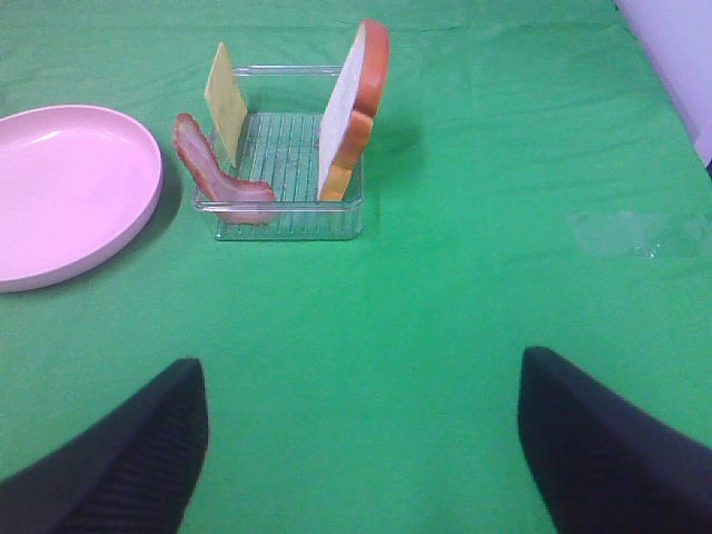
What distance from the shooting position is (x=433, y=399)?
374 millimetres

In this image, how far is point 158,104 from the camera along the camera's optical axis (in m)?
0.58

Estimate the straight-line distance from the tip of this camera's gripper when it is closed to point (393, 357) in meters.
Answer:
0.28

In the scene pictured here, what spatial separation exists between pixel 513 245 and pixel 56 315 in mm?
360

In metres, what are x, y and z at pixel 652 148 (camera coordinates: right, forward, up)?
(0.283, 0.536, 0.094)

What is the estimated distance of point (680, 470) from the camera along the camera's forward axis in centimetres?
7.3

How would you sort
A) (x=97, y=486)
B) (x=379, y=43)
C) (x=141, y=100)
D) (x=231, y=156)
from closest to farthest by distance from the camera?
(x=97, y=486) < (x=379, y=43) < (x=231, y=156) < (x=141, y=100)

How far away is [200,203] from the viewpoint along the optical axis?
440mm

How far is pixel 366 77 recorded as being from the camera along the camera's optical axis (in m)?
0.40

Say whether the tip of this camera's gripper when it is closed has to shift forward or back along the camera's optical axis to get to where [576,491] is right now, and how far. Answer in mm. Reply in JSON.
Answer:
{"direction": "back", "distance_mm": 25}

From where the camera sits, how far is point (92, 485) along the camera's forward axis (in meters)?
0.07

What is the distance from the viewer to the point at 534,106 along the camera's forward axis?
0.58 metres

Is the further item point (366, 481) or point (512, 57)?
point (512, 57)

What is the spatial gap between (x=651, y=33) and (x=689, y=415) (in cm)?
47.9

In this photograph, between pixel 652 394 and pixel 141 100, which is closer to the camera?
pixel 652 394

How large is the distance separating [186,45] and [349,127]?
0.34 m

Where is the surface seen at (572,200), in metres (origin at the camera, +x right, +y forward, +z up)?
(0.190, 0.492, 0.041)

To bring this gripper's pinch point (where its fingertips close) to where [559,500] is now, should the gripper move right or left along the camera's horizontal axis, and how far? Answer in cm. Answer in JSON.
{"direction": "right", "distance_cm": 3.7}

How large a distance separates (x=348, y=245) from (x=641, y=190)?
0.27 metres

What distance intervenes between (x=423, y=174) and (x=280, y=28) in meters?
0.30

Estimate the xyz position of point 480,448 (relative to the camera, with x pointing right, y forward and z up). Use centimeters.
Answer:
(7.8, 35.3, -12.7)

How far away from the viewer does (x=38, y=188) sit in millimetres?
497

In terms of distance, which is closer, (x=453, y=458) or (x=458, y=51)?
(x=453, y=458)

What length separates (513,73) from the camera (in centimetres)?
61.8

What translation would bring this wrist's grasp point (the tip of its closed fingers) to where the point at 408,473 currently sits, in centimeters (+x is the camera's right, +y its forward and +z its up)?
(3.2, 22.3, -10.8)

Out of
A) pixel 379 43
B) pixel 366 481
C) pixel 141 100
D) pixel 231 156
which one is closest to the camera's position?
pixel 366 481
